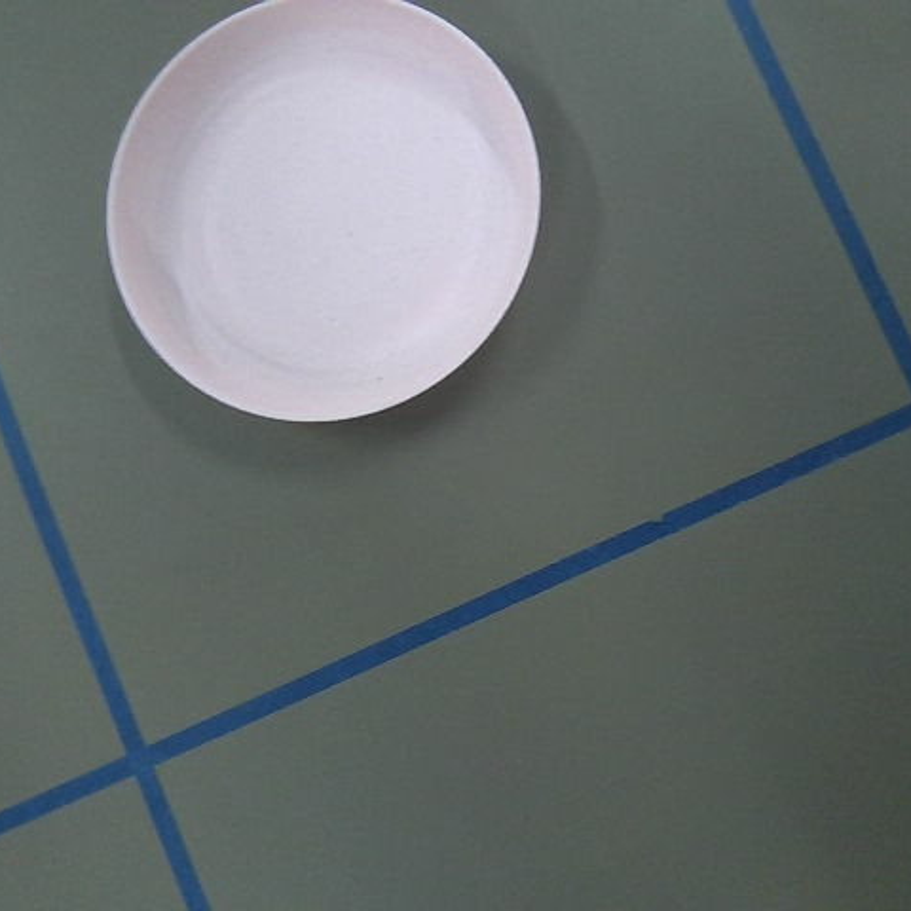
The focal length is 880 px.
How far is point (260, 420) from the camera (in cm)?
42.3
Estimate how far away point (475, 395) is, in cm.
41.8
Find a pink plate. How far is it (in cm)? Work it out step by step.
Position in the image: (325, 194)
Opposite edges: (109, 210), (538, 210)
Span in the image = 538 - 109 = 429 px
Physical span ≈ 20.1 cm
Depth = focal length * physical span / span in the image = 880 * 20.1 / 429 = 41.2 cm
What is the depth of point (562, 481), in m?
0.414
